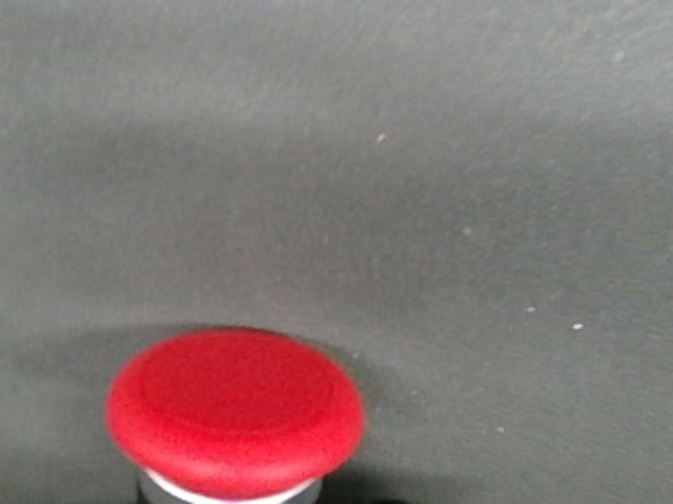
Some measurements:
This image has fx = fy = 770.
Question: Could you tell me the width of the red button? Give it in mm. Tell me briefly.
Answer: I'd put it at 38 millimetres.

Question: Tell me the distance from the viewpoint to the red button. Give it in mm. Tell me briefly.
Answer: Its depth is about 109 millimetres.

